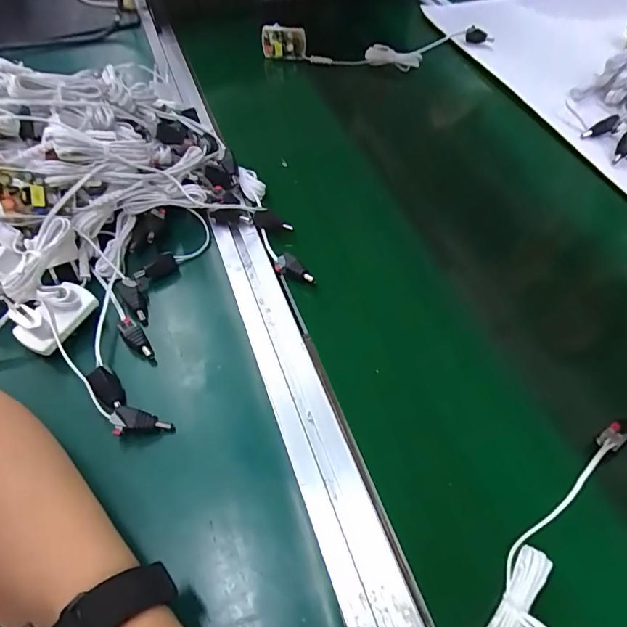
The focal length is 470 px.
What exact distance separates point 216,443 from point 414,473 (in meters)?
0.592

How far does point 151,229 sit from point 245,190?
0.107m

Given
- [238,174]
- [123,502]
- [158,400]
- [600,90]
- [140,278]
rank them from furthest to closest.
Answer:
[600,90]
[238,174]
[140,278]
[158,400]
[123,502]

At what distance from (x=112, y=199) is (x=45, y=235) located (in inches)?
2.47

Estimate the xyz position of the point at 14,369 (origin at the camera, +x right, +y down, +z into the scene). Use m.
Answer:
(-0.237, 0.044, 0.372)

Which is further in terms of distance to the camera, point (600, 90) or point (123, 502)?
point (600, 90)

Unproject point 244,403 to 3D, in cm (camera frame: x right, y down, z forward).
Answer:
(-5.0, 6.5, 34.2)

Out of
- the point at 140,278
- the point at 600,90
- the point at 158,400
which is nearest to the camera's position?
the point at 158,400

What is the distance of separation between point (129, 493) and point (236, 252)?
0.246m

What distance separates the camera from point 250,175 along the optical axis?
48.5 centimetres

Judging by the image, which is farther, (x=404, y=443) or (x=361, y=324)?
(x=404, y=443)

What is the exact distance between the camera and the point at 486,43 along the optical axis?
676 mm

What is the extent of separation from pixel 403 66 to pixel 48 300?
540mm

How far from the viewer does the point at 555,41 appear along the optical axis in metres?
0.715

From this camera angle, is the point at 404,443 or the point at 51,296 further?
the point at 404,443

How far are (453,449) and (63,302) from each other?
26.77 inches

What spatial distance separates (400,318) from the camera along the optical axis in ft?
2.371

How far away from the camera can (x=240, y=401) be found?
0.343 m

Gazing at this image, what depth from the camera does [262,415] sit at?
337 mm

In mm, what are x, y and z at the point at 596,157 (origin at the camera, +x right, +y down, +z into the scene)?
(302, -166, 501)

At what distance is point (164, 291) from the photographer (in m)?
0.417

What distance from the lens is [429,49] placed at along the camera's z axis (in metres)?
0.650

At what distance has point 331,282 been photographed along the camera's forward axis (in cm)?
65.0
